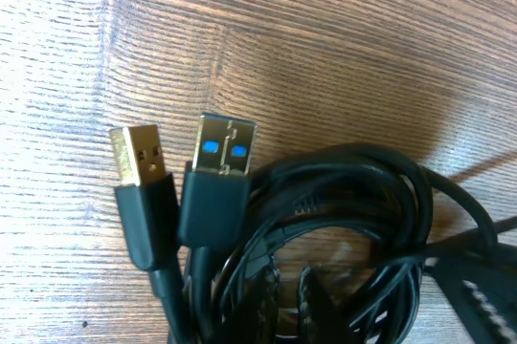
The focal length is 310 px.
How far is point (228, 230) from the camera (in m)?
0.08
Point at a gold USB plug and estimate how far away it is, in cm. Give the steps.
Location: (143, 157)
Edges: (115, 159), (161, 149)
Size in the image = sqrt((161 - 115)^2 + (159 - 149)^2) = 47 px
Real size: about 1.1 cm
Distance = focal length * real size / size in the image = 310 * 1.1 / 47 = 7.3 cm
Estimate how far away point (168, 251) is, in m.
0.08
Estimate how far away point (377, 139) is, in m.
0.14
